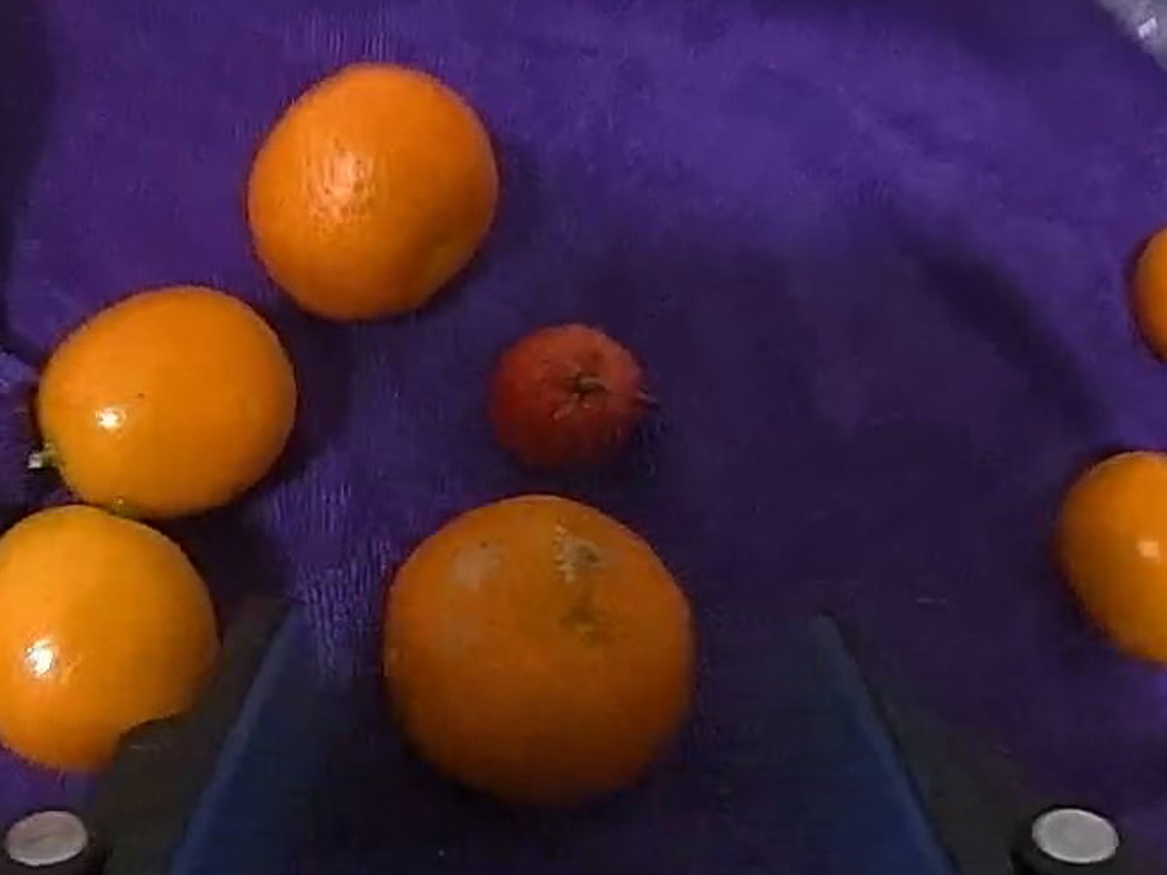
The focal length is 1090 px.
more remote of the purple towel at (838, 153) and the small red fruit at (562, 392) = purple towel
the small red fruit at (562, 392) real width (inches) = 0.9
grip width for the large orange at (533, 633) (inches) = 1.6
the large orange at (533, 633) distance from viewpoint (inches) = 5.1
